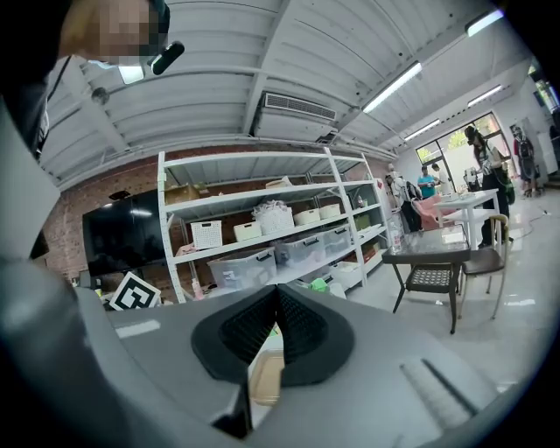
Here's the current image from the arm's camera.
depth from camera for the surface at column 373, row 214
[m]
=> Approx. 2.13 m
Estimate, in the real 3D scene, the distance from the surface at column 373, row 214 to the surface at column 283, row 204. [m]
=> Approx. 1.87 m
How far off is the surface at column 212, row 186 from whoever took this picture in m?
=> Approx. 1.65 m
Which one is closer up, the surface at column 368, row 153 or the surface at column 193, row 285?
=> The surface at column 193, row 285
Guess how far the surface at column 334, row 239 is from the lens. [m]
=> Approx. 1.42 m
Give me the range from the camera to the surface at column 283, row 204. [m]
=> Approx. 1.39 m
